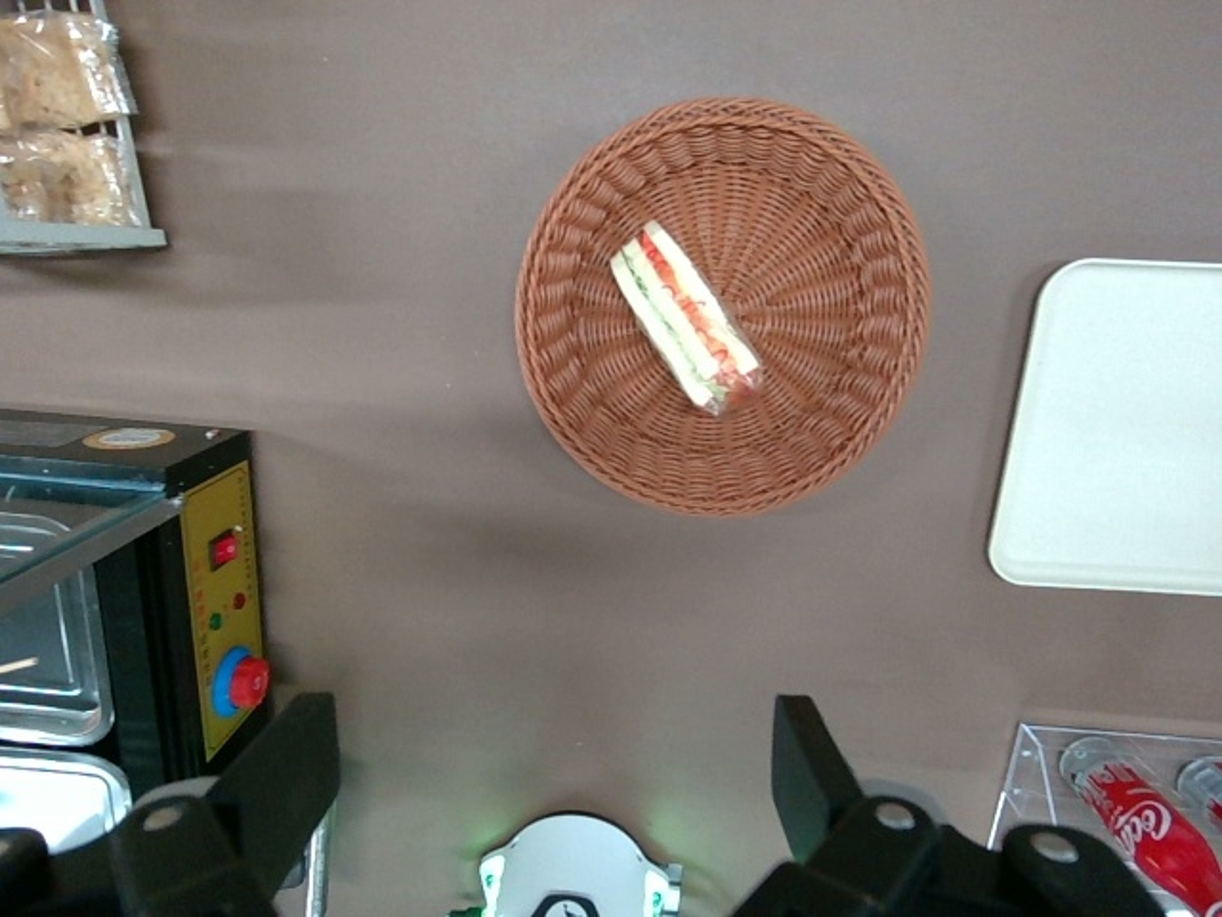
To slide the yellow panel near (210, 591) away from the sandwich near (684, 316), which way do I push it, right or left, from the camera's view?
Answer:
left
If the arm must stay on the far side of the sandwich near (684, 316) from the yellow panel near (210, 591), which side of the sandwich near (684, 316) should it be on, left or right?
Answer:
right
